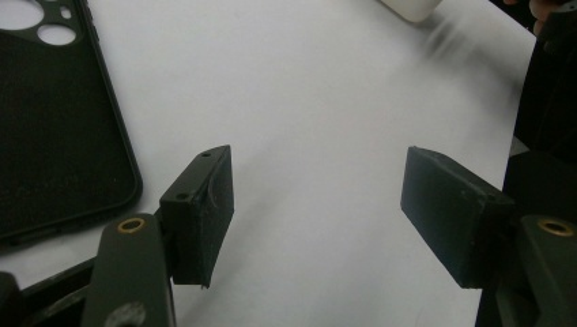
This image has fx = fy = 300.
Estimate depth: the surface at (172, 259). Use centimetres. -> about 7.5 cm
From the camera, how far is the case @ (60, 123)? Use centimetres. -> about 14.1 cm
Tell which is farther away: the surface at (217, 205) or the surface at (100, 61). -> the surface at (100, 61)
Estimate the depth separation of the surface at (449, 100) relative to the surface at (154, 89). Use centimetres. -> about 10.5 cm
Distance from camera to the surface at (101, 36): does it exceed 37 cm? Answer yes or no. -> no
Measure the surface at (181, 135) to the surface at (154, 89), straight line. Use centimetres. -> about 3.5 cm
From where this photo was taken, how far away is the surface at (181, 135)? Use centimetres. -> about 16.3 cm
